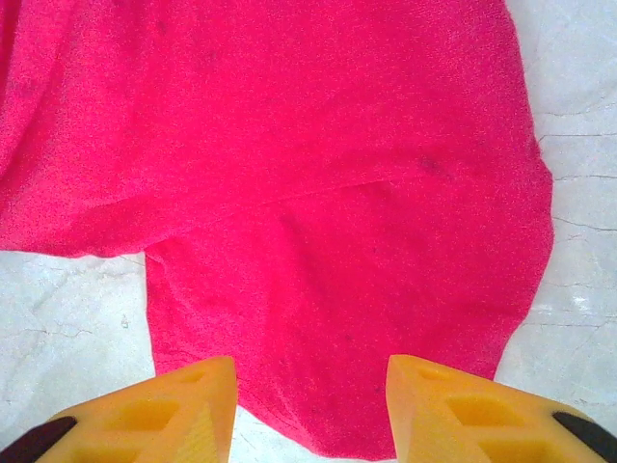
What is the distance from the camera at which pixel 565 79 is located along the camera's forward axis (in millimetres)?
136

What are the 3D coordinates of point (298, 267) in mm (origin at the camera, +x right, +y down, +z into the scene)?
(-3, 18, 194)

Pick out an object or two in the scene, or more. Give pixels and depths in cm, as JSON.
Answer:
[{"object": "garment", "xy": [337, 193], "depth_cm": 17.6}]

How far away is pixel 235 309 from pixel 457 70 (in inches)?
6.35

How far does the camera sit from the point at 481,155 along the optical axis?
0.497ft

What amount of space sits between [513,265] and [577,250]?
0.079 ft

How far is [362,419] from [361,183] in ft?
0.419

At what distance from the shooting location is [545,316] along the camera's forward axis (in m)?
0.164

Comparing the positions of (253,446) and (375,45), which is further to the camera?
(253,446)

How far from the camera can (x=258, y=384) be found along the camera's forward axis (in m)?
0.225

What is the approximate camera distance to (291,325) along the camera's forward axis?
205 mm

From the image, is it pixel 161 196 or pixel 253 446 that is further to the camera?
pixel 253 446

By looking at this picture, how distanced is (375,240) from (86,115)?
0.165 m

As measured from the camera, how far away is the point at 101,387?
0.290 m

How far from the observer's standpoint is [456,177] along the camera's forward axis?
0.516ft

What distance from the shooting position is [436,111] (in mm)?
151

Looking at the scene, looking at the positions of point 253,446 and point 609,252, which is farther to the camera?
point 253,446

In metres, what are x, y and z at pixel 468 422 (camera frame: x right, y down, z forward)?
(0.032, 0.036, 0.072)
